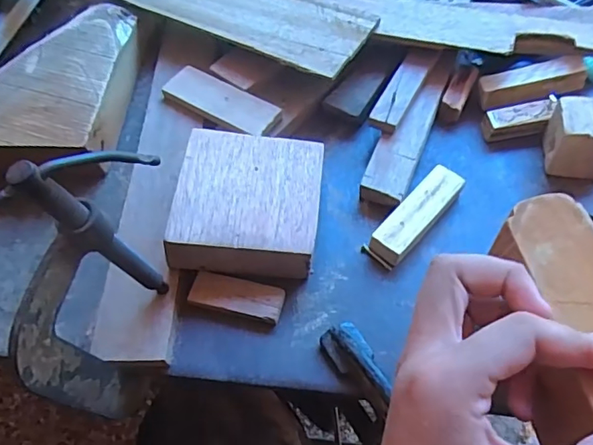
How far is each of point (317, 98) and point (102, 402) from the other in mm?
257

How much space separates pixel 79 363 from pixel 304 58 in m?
0.250

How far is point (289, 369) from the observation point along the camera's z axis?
310 millimetres

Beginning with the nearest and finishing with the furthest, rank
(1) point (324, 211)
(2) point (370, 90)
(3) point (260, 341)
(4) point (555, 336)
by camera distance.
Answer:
(4) point (555, 336)
(3) point (260, 341)
(1) point (324, 211)
(2) point (370, 90)

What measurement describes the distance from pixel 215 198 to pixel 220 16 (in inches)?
6.82

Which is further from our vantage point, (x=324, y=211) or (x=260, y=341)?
(x=324, y=211)

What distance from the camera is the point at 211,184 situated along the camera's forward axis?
0.331 meters

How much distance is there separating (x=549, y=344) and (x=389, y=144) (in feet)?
0.652

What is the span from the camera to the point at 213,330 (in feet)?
1.064

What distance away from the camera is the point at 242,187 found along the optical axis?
33.2cm

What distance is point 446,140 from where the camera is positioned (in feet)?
1.294

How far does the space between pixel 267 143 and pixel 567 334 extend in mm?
214

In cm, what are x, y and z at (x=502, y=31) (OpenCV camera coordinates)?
(15.2, -14.1, 39.3)

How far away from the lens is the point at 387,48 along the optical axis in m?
0.421

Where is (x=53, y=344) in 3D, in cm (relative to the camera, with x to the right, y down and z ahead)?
(-11.0, 5.5, 23.8)

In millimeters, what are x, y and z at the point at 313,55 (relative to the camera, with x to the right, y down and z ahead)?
(12, -120, 381)

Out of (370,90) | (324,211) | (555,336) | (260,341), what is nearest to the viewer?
(555,336)

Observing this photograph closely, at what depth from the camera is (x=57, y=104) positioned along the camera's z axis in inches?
14.68

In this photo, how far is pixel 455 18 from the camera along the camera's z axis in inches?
15.82

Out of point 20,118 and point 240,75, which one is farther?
point 240,75

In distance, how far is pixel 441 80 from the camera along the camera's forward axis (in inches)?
15.94

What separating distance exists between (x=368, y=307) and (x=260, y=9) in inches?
9.76
